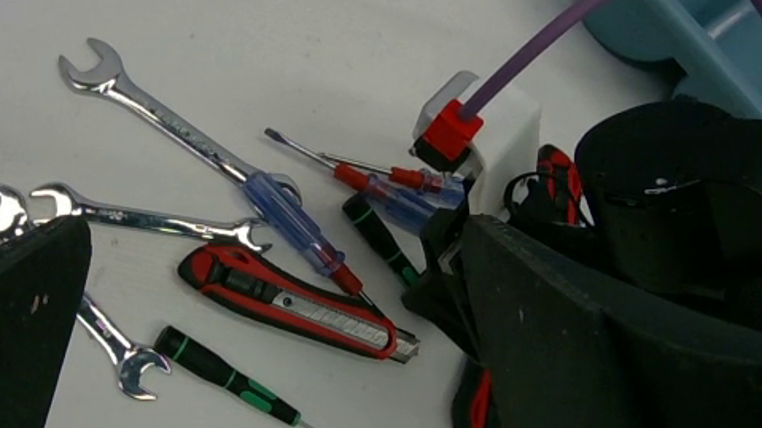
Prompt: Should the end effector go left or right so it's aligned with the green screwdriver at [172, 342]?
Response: left

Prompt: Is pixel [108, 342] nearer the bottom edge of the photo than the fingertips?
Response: yes

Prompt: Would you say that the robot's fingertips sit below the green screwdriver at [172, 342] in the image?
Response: no

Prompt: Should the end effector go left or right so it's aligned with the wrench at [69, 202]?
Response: left

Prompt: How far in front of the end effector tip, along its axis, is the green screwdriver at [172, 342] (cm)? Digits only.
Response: 6.3

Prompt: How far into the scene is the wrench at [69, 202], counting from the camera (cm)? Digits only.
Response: 37.5

